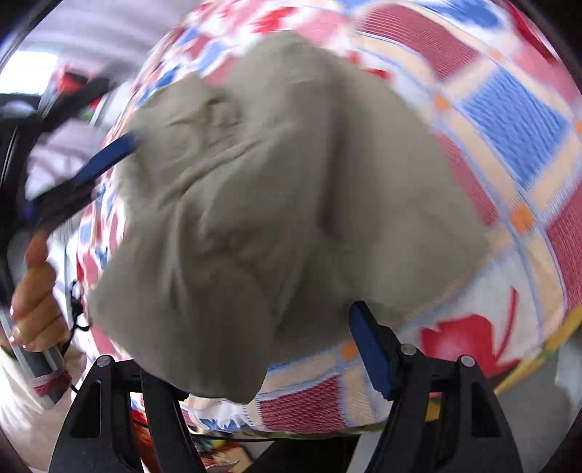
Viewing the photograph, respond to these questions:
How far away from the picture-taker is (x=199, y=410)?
0.258 m

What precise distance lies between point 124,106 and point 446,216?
107.7 centimetres

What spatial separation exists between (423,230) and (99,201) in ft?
3.541

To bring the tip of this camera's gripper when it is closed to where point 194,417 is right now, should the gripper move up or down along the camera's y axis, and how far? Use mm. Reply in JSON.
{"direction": "down", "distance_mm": 238}

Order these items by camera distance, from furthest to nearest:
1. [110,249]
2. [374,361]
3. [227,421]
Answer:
[110,249] > [227,421] > [374,361]

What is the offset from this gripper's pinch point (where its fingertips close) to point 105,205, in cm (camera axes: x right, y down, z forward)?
(-69.2, -20.3, 51.7)

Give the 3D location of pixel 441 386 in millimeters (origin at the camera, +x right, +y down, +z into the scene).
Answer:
(59, 52, 57)

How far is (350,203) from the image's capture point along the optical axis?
12.4 cm

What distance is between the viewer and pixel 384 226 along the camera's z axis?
121mm

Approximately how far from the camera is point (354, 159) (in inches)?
4.84

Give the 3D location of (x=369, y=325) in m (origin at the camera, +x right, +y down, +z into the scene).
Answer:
(0.037, 0.034, 0.090)

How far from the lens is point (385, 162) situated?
0.119 meters

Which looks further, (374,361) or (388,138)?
(388,138)

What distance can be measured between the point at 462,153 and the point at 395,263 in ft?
0.348

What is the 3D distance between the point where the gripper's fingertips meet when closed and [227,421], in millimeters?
229

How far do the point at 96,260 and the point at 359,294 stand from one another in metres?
0.943

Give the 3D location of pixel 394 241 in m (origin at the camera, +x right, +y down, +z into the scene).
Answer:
(0.063, -0.004, 0.118)

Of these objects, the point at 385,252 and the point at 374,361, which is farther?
the point at 385,252

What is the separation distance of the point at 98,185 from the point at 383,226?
1.138m

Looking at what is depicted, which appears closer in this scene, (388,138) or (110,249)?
(388,138)

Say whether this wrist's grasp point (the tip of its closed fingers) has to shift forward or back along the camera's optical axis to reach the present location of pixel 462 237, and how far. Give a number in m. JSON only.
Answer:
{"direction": "back", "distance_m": 0.028}

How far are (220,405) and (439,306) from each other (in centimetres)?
27.8

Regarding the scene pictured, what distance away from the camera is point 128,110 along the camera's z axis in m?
0.614

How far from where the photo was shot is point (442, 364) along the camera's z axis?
0.064 metres

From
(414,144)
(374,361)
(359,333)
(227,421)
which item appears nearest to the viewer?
(374,361)

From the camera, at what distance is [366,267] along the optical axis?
0.124 metres

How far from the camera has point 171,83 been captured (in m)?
0.446
